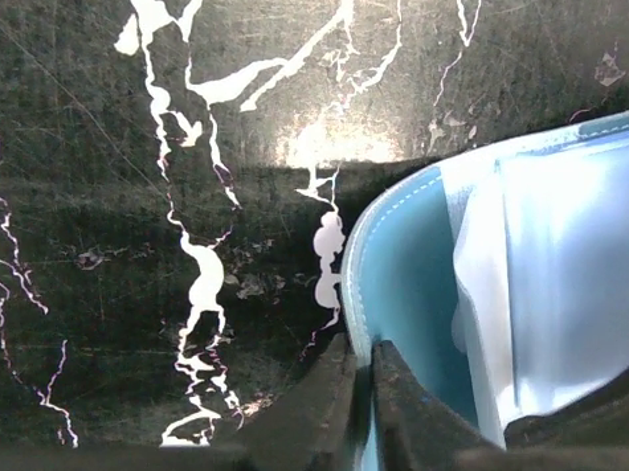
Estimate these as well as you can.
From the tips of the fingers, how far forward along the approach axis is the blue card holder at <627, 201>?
Still 5.3 cm.
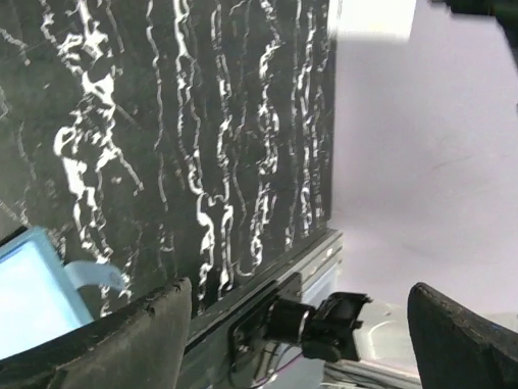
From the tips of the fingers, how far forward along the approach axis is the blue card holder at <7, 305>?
Still 5.9 cm.
